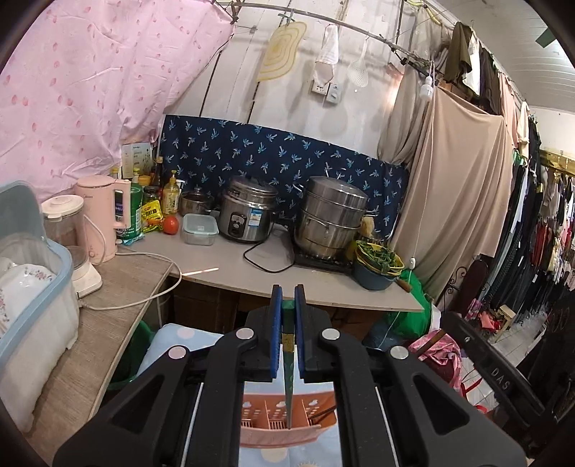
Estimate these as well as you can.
Straight-line distance, the surface at (303, 400) to the steamer pot near (331, 219): twenty-seven inches.
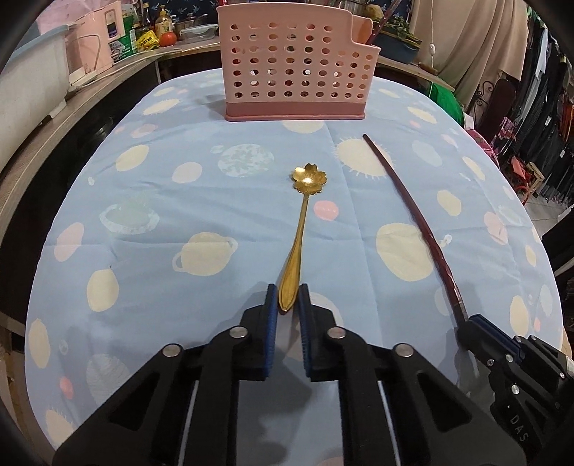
Straight-line distance, the worktop near (179, 222) to the surface at (169, 282): two inches.
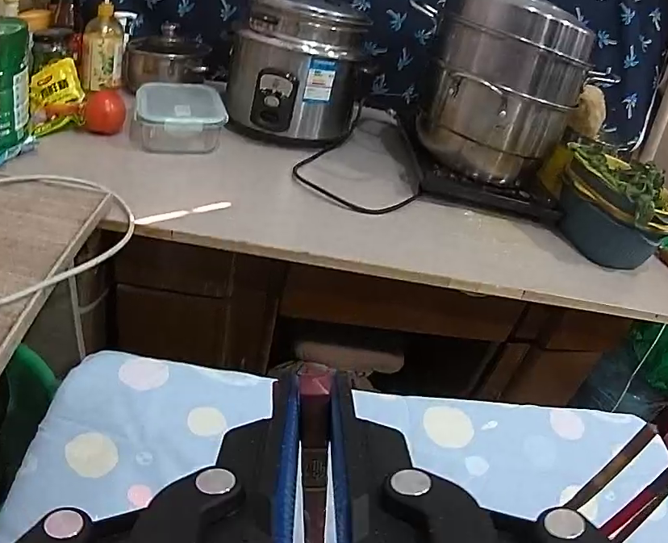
Straight-line distance, the surface at (557, 430) to the counter near (313, 232): fifteen inches.
